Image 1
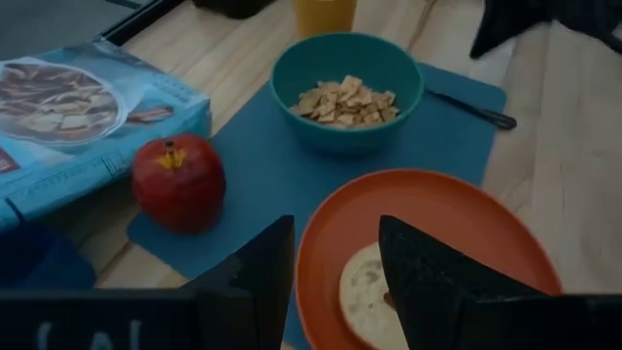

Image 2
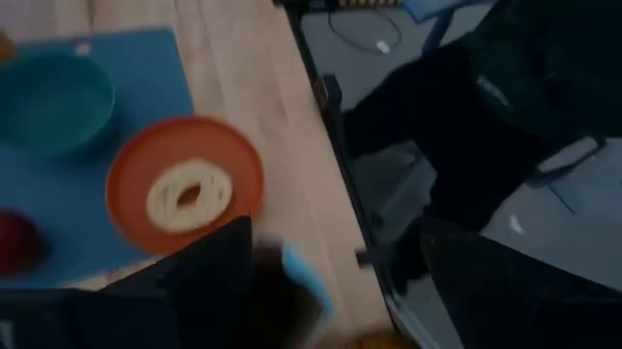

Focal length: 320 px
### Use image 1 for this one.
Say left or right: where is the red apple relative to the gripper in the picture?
Left.

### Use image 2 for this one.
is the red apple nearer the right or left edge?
Left.

